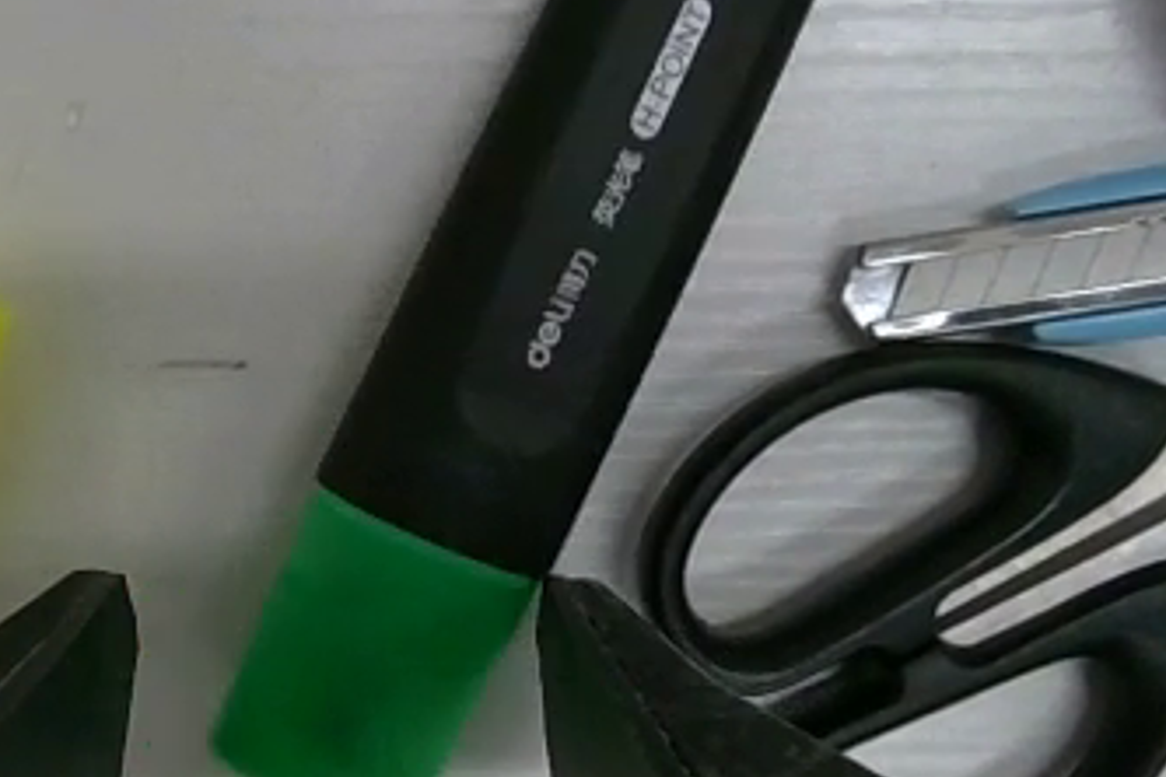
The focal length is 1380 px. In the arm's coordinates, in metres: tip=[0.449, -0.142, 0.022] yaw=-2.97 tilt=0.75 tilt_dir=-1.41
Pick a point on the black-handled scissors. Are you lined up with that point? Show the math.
Black-handled scissors: pixel (1094, 540)
Where the gripper would land, going straight down: (330, 602)
Offset right in the picture: about 0.084 m
Offset up in the picture: about 0.007 m
Picture right, in the arm's axes = (cos(yaw), sin(yaw)) = (cos(-2.97), sin(-2.97)) = (-0.985, -0.171)
Picture up, in the arm's axes = (-sin(yaw), cos(yaw)) = (0.171, -0.985)
Move = offset right * picture right + offset up * picture up = 0.084 * (-0.985, -0.171) + 0.007 * (0.171, -0.985) = (-0.082, -0.021) m
New position = tip + move = (0.449, -0.142) + (-0.082, -0.021) = (0.367, -0.163) m
Length of the move = sqrt((-0.082)^2 + (-0.021)^2) = 0.085 m
Lined up (within 0.02 m)? 0.085 >= 0.02, so no
